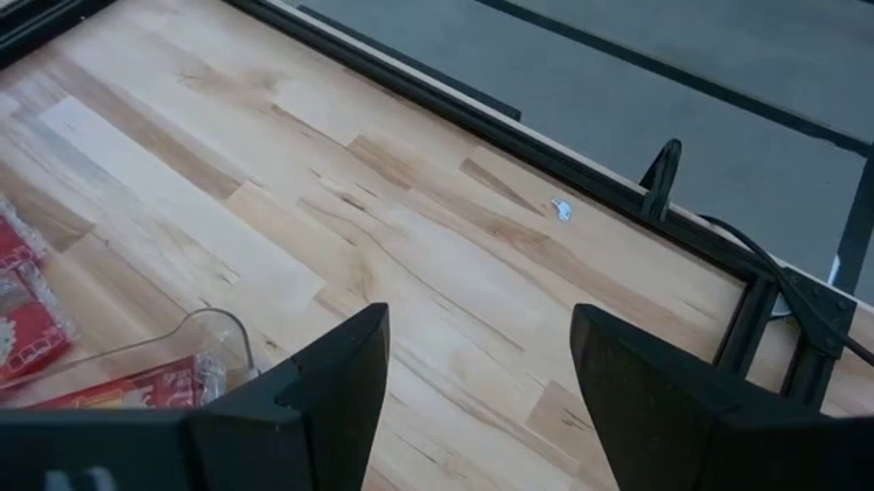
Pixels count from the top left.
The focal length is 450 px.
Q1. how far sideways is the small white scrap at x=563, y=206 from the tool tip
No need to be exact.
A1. right by 11 cm

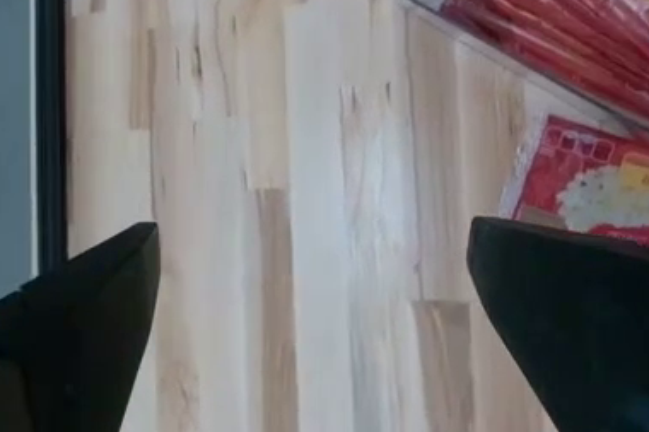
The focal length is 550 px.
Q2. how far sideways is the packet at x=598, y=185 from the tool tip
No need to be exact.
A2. right by 20 cm

